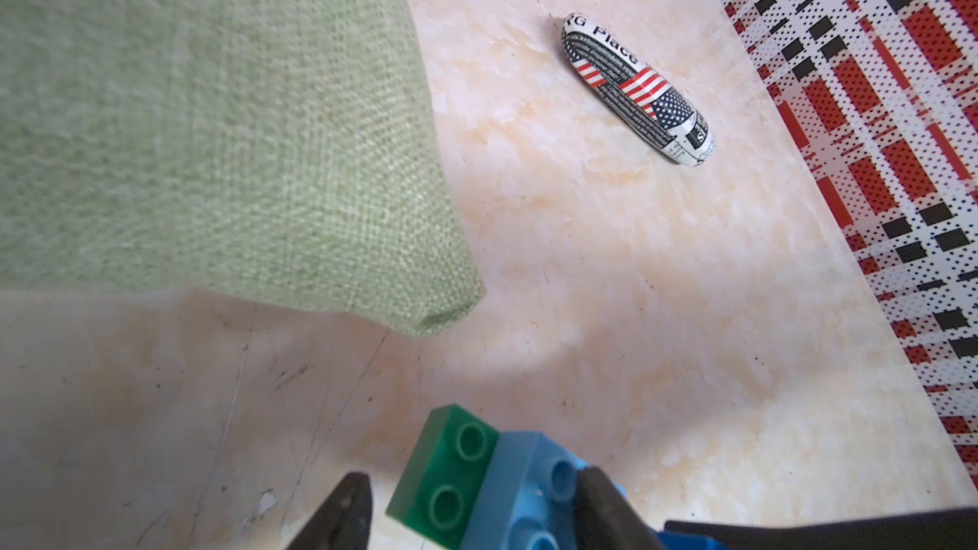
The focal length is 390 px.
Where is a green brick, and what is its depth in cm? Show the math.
Pixel: (430, 506)
Opposite edges: (410, 457), (479, 489)
Span in the image = √((479 - 410)² + (489 - 457)²) = 76 px
True span ≈ 2.1 cm
Depth = focal length · true span / span in the image = 390 · 2.1 / 76 = 10.8 cm
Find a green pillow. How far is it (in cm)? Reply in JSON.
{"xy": [170, 109], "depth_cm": 6.6}
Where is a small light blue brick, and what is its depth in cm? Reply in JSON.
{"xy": [519, 540], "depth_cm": 8.9}
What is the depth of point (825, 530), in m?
0.11
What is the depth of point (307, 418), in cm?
16.3
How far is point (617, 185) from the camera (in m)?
0.30
